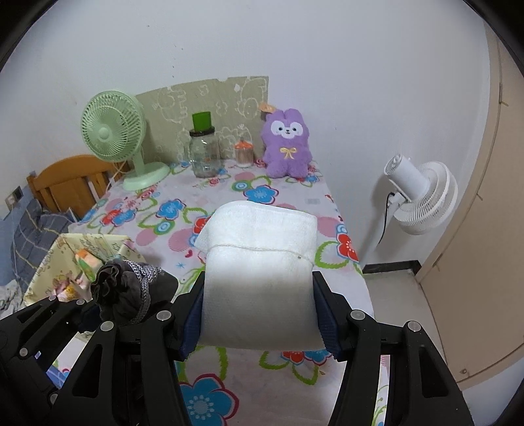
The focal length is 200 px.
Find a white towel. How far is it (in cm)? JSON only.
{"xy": [259, 303], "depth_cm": 9.1}
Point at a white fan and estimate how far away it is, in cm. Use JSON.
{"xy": [424, 200], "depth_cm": 47.6}
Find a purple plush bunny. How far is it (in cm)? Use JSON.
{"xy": [284, 133], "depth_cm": 50.7}
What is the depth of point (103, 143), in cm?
37.6
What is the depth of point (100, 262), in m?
0.224
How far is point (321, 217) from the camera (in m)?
0.411
